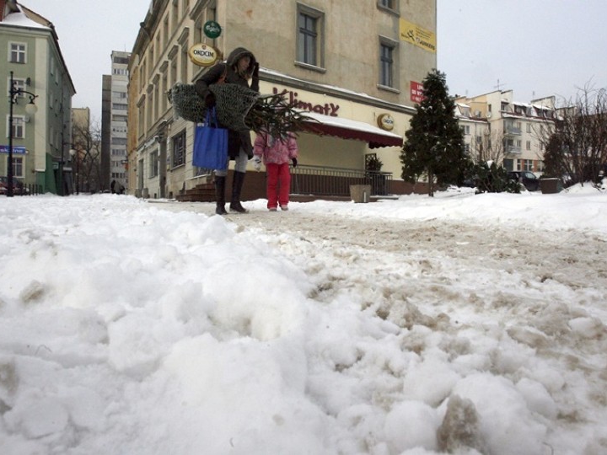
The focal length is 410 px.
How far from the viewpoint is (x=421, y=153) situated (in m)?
12.3

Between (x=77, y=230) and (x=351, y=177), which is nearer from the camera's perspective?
(x=77, y=230)

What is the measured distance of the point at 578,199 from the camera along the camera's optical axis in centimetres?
516

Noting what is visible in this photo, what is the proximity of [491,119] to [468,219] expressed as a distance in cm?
5558

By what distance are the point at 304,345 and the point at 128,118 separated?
36952mm

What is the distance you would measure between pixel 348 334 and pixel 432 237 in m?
2.50

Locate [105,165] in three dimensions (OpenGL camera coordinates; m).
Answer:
(-23.20, 7.28, -48.58)

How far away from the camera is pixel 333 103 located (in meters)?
14.9

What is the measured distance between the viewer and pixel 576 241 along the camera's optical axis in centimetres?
332

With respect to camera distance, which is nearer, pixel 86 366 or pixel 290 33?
pixel 86 366

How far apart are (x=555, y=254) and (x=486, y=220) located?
2.10 metres

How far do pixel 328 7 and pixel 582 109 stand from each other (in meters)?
9.20

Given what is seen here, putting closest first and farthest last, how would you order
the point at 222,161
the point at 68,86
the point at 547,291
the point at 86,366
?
the point at 86,366
the point at 547,291
the point at 222,161
the point at 68,86

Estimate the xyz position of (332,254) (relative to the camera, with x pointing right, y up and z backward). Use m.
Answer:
(0.18, -0.16, -2.53)

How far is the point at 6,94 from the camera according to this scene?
1099 inches

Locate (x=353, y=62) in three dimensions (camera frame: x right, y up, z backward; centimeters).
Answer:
(193, 633, -1574)

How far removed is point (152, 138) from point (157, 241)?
22091 mm

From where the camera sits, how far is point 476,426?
2.75 feet

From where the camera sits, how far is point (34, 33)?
1107 inches

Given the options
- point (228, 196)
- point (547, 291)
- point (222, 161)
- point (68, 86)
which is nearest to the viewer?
point (547, 291)

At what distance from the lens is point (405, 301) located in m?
1.54

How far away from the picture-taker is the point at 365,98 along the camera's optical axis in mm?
15720

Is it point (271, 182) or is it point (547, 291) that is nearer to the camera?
point (547, 291)
